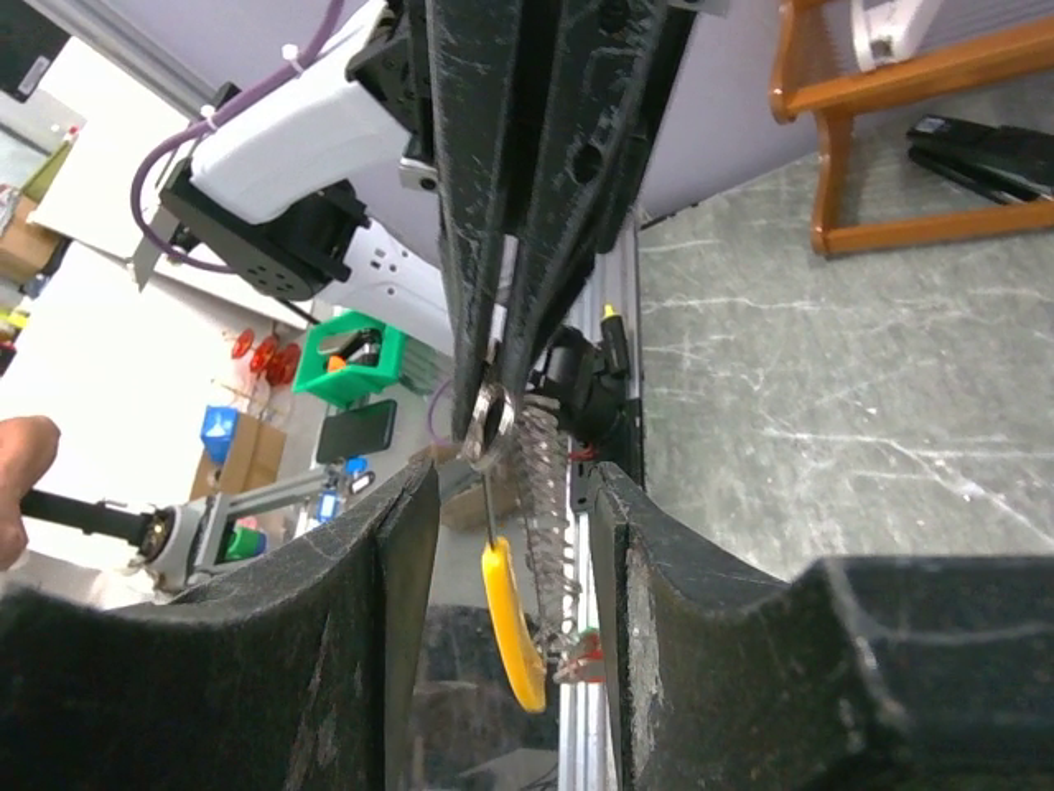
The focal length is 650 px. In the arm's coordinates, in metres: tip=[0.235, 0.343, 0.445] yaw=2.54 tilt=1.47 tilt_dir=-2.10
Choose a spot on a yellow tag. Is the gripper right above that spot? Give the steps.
Yellow tag: at (524, 668)
Spot straight below the gripper: (899, 687)
Error right in the image ≈ -0.034 m
Error up in the image ≈ -0.035 m (measured parallel to the ground, though from here the point appears above the landing spot)
Image right, in the arm's axes = (cos(yaw), sin(yaw)) = (cos(2.54), sin(2.54)) = (-0.824, 0.566)
Image up, in the arm's axes = (-sin(yaw), cos(yaw)) = (-0.566, -0.824)
Move = error right × image right + error up × image up = -0.034 × (-0.824, 0.566) + (-0.035) × (-0.566, -0.824) = (0.048, 0.010) m
New position = tip + move = (0.235, 0.343) + (0.048, 0.010) = (0.283, 0.353) m
Length of the move = √(0.048² + 0.010²) = 0.049 m
Lined up (within 0.02 m)? 0.049 ≥ 0.02, so no
